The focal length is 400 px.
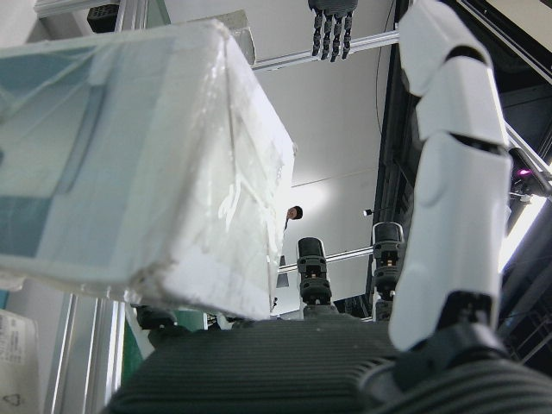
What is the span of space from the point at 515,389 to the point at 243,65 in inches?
8.77

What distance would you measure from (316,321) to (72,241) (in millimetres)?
142

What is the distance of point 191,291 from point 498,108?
0.163 m

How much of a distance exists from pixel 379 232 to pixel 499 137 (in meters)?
0.172

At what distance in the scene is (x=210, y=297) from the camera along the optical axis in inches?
9.11

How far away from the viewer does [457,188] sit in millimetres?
109

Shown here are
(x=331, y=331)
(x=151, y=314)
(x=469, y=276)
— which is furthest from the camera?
(x=151, y=314)

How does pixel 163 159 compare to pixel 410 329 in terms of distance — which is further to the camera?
pixel 163 159

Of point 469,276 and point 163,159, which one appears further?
point 163,159

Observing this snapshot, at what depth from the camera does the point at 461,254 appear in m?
0.104

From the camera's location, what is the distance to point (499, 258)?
4.15 inches

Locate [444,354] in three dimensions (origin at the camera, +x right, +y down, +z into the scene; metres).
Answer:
(0.041, 0.035, 0.097)

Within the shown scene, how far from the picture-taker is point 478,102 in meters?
0.117

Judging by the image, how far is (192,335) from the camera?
0.446 feet

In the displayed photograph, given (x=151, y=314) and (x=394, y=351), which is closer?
(x=394, y=351)

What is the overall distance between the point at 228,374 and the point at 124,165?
0.465 feet

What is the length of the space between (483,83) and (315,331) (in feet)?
0.307

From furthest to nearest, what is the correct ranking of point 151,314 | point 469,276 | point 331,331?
point 151,314 → point 331,331 → point 469,276

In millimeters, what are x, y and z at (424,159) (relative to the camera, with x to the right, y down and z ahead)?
(44, -15, 119)

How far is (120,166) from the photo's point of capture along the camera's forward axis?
0.704 ft

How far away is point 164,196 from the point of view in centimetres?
20.3

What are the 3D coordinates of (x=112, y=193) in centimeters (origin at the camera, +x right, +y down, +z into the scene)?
(-8.7, -0.9, 21.1)

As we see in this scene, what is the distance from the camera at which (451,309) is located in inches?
4.04
